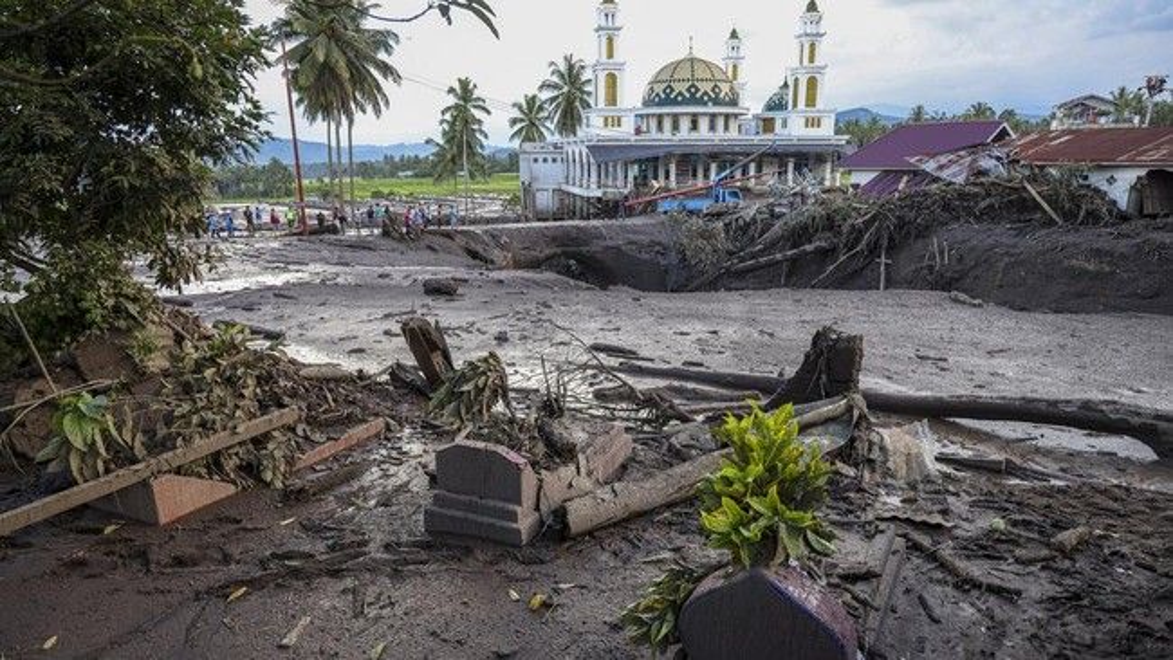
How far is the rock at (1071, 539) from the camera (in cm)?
514.3
